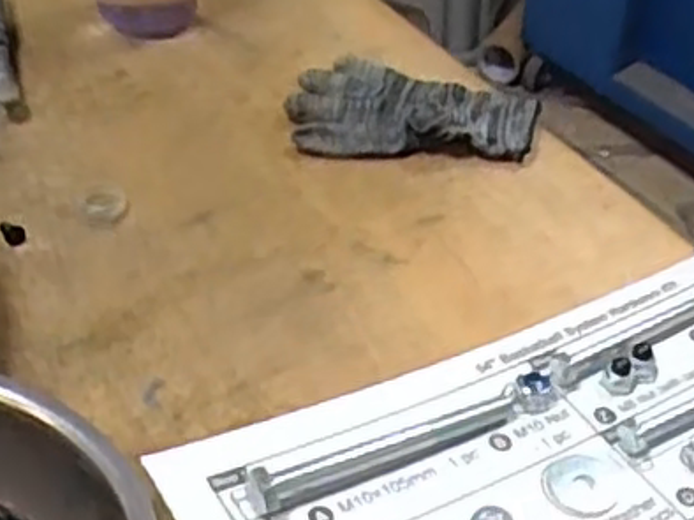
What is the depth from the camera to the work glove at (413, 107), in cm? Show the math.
Edge pixels: (284, 105), (541, 110)
Real size across the line of sight ≈ 18.2 cm
Apparent size = √((541 − 284)² + (110 − 105)²) = 257 px
Focal length ≈ 1050 px
Distance from the camera = focal length × real size ÷ apparent size = 1050 × 18.2 ÷ 257 = 74.4 cm
